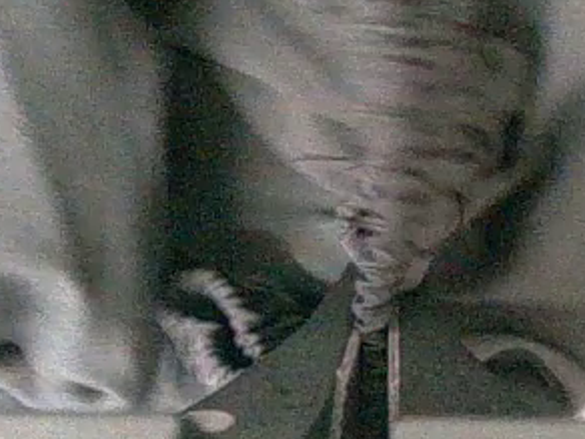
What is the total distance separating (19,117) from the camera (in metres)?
0.155

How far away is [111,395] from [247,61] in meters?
0.087

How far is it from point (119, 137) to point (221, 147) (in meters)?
0.020

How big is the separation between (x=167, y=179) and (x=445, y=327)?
0.088 m

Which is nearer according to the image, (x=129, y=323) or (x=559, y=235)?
(x=559, y=235)

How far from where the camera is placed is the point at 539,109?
0.126 metres

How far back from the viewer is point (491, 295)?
134 mm

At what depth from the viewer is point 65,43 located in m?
0.154

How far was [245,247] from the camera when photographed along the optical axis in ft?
0.582

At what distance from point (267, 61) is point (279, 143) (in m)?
0.018

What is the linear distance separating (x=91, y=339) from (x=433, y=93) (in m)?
0.099

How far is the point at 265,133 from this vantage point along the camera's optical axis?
16.0 centimetres

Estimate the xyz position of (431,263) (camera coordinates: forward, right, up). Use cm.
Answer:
(13.1, 2.4, -0.7)

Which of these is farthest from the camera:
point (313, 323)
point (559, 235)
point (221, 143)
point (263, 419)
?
point (221, 143)

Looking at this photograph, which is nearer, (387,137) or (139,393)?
(387,137)

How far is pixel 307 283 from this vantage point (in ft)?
0.568

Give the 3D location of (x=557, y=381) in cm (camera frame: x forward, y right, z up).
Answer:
(13.3, 4.6, -2.9)

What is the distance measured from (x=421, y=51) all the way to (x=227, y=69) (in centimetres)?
5.3

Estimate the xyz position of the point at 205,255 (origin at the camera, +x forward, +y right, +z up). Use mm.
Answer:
(183, -19, -8)

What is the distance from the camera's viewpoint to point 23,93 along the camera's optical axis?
15.4cm

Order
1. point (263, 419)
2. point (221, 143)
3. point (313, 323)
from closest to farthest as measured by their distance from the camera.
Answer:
point (263, 419) → point (313, 323) → point (221, 143)

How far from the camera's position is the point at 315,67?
0.458 ft

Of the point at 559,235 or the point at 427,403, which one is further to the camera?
the point at 559,235
